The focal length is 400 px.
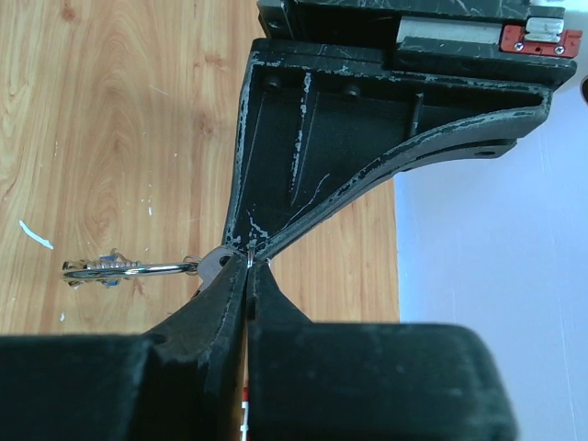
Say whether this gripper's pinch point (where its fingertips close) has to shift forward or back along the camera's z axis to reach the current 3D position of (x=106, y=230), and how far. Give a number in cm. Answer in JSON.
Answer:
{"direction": "forward", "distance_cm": 20.4}

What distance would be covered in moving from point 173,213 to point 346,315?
0.328 metres

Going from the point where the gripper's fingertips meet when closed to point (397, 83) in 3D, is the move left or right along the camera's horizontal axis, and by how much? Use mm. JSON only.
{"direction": "right", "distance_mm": 51}

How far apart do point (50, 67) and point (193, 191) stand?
0.177 metres

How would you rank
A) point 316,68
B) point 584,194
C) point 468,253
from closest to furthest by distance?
point 316,68 < point 584,194 < point 468,253

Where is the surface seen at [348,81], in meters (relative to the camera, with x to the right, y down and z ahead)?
(0.018, -0.047, 0.136)

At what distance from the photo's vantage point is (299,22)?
0.135m

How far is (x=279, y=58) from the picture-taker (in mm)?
137

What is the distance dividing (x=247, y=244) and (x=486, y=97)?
0.095 metres

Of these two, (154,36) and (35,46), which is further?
(154,36)

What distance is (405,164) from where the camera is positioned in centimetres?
15.2

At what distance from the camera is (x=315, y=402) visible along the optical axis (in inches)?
1.20

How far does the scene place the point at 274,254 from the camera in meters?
0.156

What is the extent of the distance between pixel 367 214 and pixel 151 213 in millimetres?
403

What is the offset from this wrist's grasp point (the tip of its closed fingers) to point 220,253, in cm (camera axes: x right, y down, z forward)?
(-1.2, -0.4, 0.7)

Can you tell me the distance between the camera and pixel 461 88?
12.5 centimetres

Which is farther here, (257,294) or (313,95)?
(313,95)

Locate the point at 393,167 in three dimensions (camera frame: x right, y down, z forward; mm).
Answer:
(36, -19, 148)

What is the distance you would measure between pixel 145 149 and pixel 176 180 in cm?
4.6

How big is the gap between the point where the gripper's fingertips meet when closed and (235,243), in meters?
0.012

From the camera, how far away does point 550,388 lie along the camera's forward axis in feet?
1.927

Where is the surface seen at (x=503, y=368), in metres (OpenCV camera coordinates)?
(0.321, 0.228, 0.628)

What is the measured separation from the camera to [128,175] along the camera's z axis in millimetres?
374

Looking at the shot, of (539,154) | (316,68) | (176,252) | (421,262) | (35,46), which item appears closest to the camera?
(316,68)

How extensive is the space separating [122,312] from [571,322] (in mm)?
597

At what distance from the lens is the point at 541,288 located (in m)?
0.610

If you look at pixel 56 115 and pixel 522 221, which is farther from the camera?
pixel 522 221
